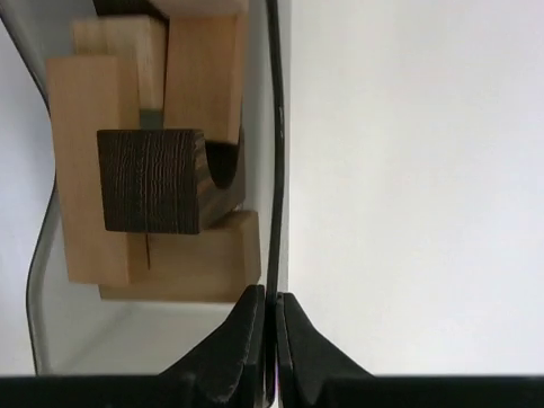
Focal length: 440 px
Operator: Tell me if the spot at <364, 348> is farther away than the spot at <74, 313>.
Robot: yes
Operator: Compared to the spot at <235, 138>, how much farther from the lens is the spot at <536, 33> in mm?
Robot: 96
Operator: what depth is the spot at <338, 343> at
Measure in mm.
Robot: 263
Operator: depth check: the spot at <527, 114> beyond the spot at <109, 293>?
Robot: yes
